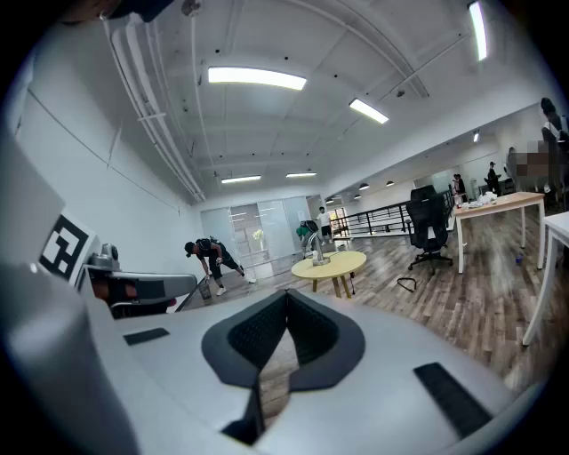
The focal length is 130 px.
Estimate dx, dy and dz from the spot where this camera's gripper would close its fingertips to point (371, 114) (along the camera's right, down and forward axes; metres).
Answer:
(1.668, -2.193, 1.793)

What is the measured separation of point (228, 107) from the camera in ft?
7.252

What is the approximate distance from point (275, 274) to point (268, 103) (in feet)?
13.500

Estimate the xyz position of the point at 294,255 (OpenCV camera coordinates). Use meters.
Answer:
(0.348, 1.234, 5.130)

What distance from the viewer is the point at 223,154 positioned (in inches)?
148.34

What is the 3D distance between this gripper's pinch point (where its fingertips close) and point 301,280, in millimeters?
2666

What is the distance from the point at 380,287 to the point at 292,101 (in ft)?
12.917

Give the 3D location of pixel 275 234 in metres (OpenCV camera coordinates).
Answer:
(-0.426, 0.409, 5.313)

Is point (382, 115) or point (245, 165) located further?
point (245, 165)

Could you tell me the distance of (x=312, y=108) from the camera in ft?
8.893

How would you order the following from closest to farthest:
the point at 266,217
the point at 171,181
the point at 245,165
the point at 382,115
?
the point at 382,115 → the point at 171,181 → the point at 245,165 → the point at 266,217

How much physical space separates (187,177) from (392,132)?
5696 mm

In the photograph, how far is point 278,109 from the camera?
2611mm

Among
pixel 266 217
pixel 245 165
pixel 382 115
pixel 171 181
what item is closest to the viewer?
pixel 382 115

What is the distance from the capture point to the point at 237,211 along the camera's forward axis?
499.3 centimetres

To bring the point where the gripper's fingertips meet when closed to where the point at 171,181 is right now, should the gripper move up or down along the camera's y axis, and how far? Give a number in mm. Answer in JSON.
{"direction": "up", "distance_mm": 1143}

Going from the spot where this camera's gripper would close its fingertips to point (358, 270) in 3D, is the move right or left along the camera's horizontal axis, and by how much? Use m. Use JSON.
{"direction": "right", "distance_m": 1.356}

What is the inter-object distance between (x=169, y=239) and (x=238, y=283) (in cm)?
194.3

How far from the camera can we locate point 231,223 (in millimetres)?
4841

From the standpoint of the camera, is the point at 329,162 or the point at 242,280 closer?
the point at 242,280

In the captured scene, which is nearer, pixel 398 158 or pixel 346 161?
pixel 398 158

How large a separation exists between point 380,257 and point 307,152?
4.362m

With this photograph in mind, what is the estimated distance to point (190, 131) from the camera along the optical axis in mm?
2406

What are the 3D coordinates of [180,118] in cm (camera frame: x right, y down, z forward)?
(-226.9, -226.4, 196.5)

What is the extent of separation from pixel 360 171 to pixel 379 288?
4.039 metres

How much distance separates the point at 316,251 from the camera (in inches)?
41.69

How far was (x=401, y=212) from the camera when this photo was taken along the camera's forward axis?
3343mm
